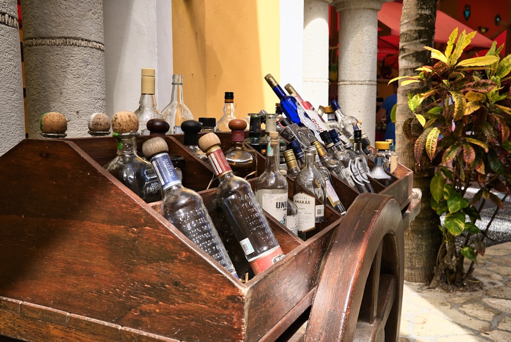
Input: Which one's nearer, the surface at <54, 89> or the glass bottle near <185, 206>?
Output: the glass bottle near <185, 206>
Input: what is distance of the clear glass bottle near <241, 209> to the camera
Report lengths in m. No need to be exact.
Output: roughly 1.42 m
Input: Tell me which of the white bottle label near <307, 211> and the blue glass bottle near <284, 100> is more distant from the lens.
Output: the blue glass bottle
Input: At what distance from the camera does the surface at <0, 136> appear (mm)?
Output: roughly 1625 mm
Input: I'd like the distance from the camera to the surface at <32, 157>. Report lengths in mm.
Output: roughly 1260 mm
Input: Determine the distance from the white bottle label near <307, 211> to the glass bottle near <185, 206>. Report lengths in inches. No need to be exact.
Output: roughly 16 in
